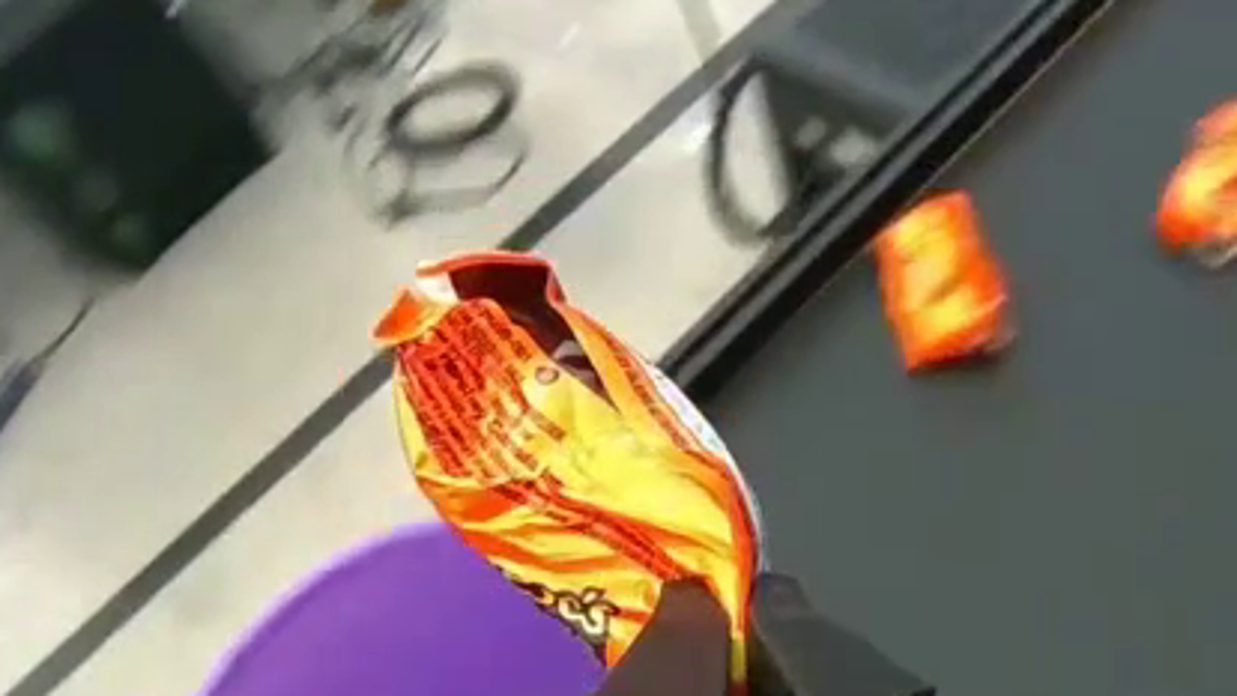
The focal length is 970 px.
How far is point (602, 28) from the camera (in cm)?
217.5
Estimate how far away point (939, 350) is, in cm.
36.8
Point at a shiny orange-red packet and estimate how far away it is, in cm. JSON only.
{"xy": [1232, 180], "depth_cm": 35.6}
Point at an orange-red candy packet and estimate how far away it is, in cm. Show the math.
Pixel: (575, 473)
Endpoints: (515, 584), (688, 406)
Size in pixels = √((688 - 515)² + (584 - 406)²) = 248 px
Real size ≈ 2.9 cm
Distance = focal length × real size / size in pixels = 970 × 2.9 / 248 = 11.3 cm
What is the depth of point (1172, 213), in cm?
36.7
